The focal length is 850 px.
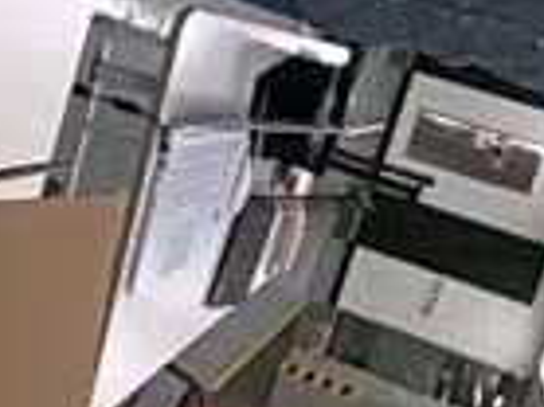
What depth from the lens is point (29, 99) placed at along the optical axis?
0.527 m

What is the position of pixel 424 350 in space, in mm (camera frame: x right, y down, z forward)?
(1741, 1691, 9834)

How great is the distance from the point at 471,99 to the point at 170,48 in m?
8.981

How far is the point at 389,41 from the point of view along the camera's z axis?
1076 mm

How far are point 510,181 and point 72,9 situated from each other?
946.5cm

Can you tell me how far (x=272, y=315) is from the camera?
23.244 feet

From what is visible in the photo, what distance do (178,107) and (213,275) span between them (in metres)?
0.548

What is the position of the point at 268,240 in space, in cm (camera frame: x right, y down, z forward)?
(-1.1, 8.2, 188.3)

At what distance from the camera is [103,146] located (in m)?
2.692

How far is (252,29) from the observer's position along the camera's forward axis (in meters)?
1.307

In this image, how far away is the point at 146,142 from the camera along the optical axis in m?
1.078

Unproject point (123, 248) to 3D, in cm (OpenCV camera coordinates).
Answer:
(-19.6, 5.9, 110.2)

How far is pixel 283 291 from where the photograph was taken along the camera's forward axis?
7.178 metres

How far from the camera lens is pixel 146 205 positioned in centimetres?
110.2

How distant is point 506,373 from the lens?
31.641 ft
